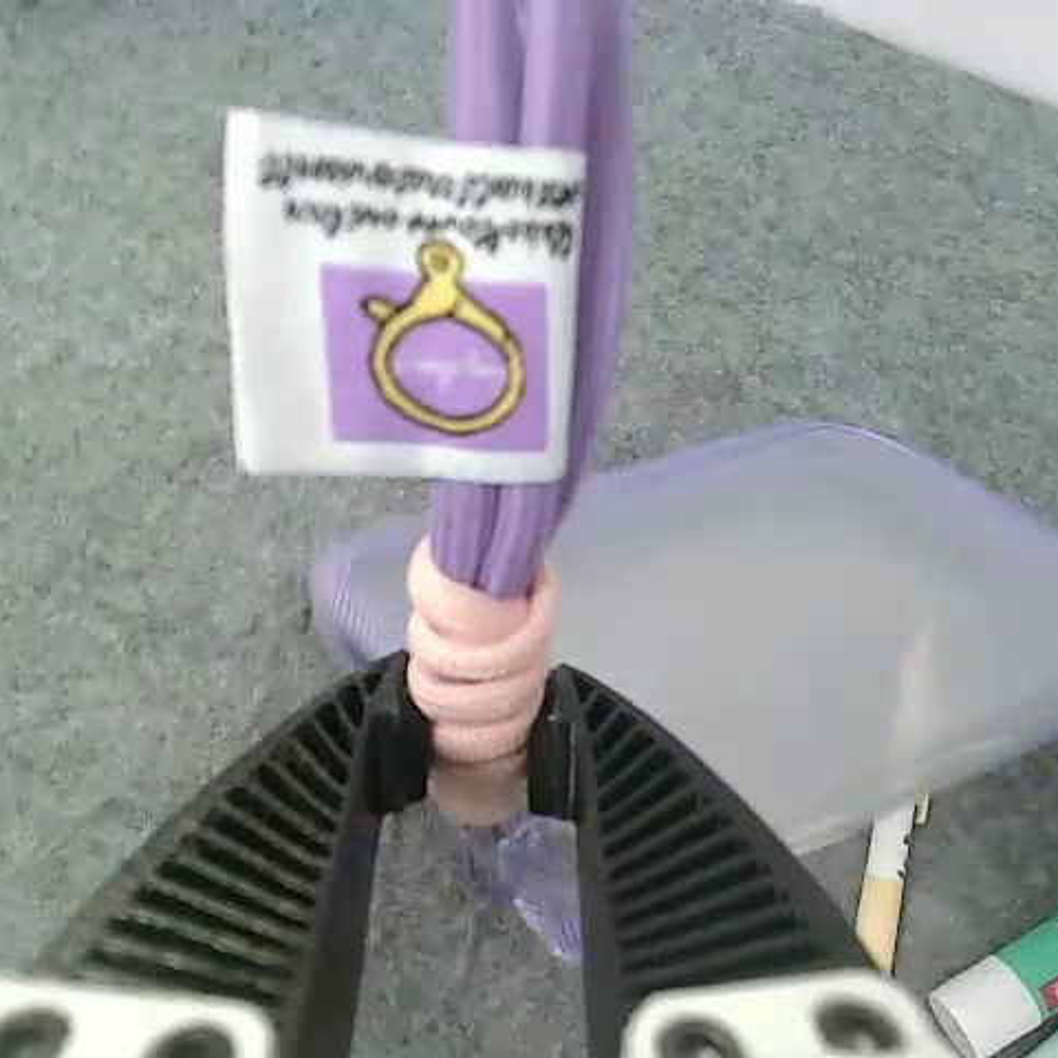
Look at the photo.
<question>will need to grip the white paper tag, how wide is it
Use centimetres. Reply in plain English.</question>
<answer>2.9 centimeters wide.</answer>
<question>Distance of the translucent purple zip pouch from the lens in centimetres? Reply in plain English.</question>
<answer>That's 30.3 centimeters.</answer>
